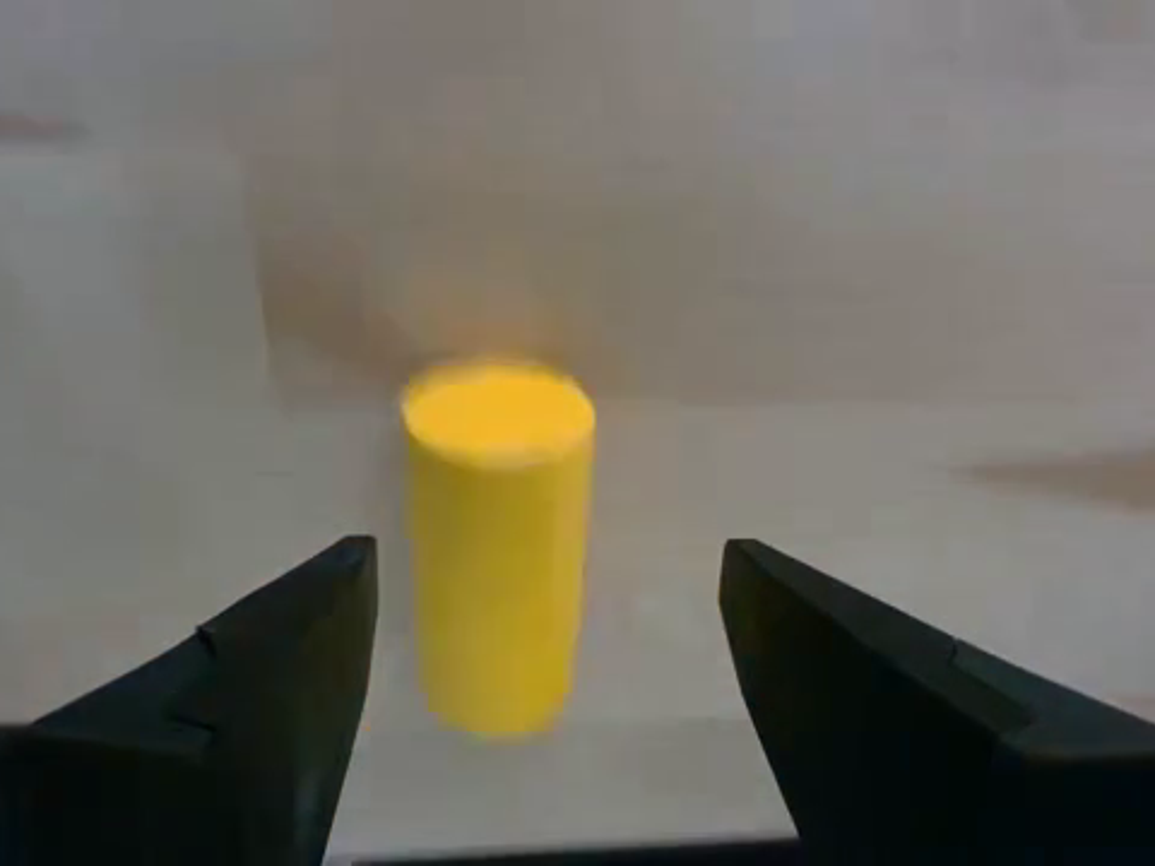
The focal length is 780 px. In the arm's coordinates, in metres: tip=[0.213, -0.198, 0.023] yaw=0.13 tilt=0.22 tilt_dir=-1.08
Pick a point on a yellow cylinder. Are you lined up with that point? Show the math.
Yellow cylinder: pixel (496, 542)
Spot straight below the gripper: (551, 526)
Gap right in the image ~ -0.008 m
Gap up in the image ~ -0.002 m
Image right, in the arm's axes = (cos(yaw), sin(yaw)) = (cos(0.13), sin(0.13)) = (0.992, 0.130)
Image up, in the arm's axes = (-sin(yaw), cos(yaw)) = (-0.130, 0.992)
Move = gap right * image right + gap up * image up = -0.008 * (0.992, 0.130) + (-0.002) * (-0.130, 0.992) = (-0.008, -0.003) m
New position = tip + move = (0.213, -0.198) + (-0.008, -0.003) = (0.205, -0.201) m
Distance to move = sqrt((-0.008)**2 + (-0.003)**2) = 0.009 m
Lined up (within 0.02 m)? 0.009 < 0.02, so yes
